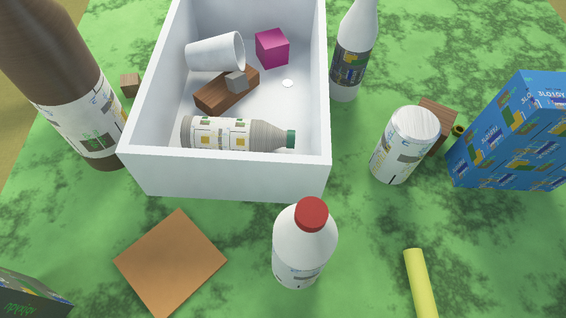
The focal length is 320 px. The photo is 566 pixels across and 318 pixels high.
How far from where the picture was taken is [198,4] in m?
0.614

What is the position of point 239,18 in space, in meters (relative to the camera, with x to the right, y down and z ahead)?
(-0.086, -0.278, 0.637)

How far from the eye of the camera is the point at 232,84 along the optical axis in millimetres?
533

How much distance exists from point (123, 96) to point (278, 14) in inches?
13.00

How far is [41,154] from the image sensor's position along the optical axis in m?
0.516

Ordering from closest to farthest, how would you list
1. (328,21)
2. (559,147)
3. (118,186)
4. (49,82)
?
(49,82) < (559,147) < (118,186) < (328,21)

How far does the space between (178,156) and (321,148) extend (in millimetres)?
174

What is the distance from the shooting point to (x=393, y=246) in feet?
1.510

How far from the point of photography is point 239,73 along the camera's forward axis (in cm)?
53.7

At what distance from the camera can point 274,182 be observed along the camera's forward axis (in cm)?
43.0

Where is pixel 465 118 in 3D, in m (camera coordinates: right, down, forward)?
(0.336, -0.075, 0.592)

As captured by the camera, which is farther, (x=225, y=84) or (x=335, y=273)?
(x=225, y=84)

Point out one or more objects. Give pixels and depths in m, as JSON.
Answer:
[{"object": "nut", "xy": [457, 132], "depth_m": 0.561}, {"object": "cup", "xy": [216, 53], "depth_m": 0.540}, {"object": "bottle", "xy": [234, 134], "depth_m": 0.484}, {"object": "block", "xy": [220, 94], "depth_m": 0.552}]

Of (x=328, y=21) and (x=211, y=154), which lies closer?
(x=211, y=154)

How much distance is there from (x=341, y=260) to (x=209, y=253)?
182mm

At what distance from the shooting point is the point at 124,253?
43.3 centimetres

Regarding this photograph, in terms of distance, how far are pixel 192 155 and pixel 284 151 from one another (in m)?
0.185

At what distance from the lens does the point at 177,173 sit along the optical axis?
423 millimetres
